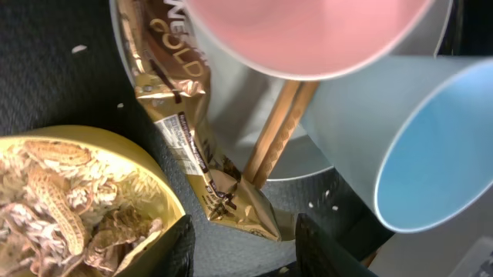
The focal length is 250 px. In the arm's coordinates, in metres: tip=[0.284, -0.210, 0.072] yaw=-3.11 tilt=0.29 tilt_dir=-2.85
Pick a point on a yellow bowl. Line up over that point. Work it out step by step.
Yellow bowl: pixel (96, 138)
Spot straight below the gripper: (228, 188)
Gap right in the image: about -0.061 m
Gap up in the image: about 0.021 m
Image right, in the arm's axes = (cos(yaw), sin(yaw)) = (cos(-3.11), sin(-3.11)) = (-1.000, -0.032)
Image up, in the arm's axes = (-sin(yaw), cos(yaw)) = (0.032, -1.000)
Move = gap right * image right + gap up * image up = -0.061 * (-1.000, -0.032) + 0.021 * (0.032, -1.000) = (0.062, -0.019) m
New position = tip + move = (0.284, -0.210) + (0.062, -0.019) = (0.346, -0.229) m
Distance to move = sqrt(0.062^2 + (-0.019)^2) = 0.065 m
Lined up before the move (within 0.02 m)? 0.065 >= 0.02, so no
